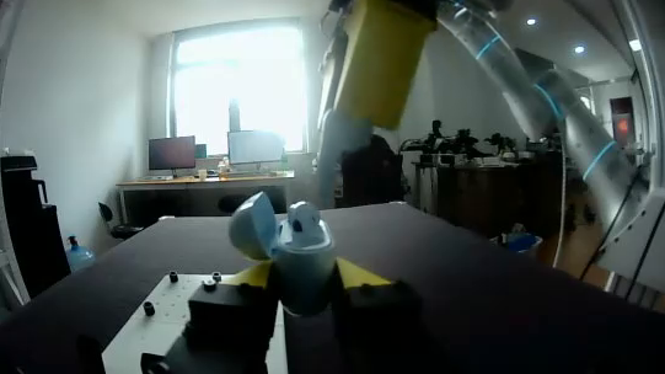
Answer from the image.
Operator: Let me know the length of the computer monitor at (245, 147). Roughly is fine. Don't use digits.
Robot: five hundred twenty-nine millimetres
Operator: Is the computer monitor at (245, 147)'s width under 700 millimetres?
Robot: yes
